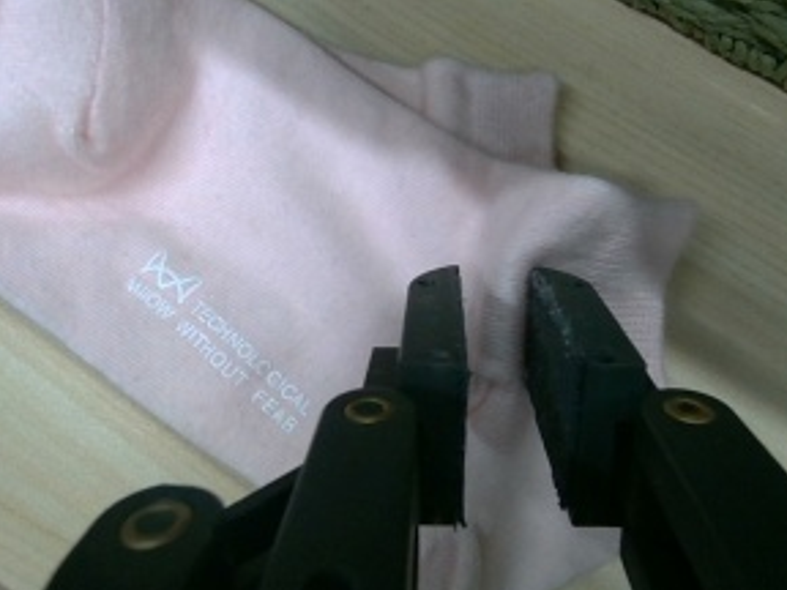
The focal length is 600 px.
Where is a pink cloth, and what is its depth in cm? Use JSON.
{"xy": [198, 181], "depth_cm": 11.3}
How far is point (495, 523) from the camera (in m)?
0.099
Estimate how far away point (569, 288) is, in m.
0.094
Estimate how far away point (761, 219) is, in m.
0.126
